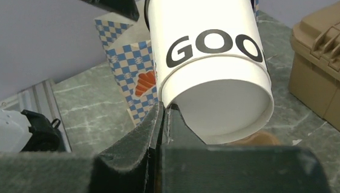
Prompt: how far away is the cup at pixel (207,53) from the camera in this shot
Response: Roughly 13.1 centimetres from the viewpoint.

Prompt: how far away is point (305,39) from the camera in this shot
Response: Roughly 47.4 centimetres from the viewpoint.

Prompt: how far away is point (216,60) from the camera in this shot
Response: Roughly 12.9 centimetres from the viewpoint.

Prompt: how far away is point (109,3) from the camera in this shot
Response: Roughly 35.1 centimetres from the viewpoint.

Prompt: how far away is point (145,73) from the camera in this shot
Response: Roughly 41.9 centimetres from the viewpoint.

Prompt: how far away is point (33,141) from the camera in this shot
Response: Roughly 47.3 centimetres from the viewpoint.

